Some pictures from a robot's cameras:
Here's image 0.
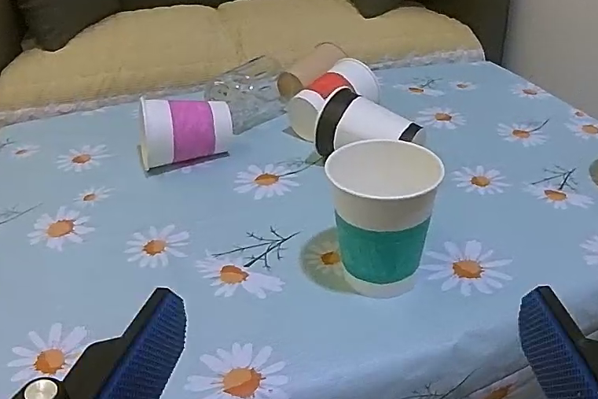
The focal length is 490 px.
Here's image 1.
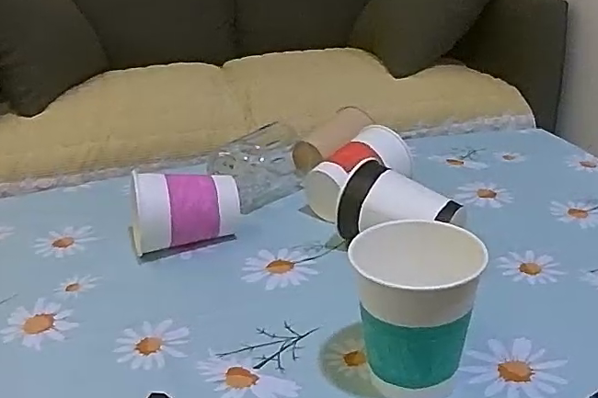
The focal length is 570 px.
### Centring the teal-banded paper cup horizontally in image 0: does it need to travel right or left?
Left.

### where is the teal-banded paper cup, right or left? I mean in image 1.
Right.

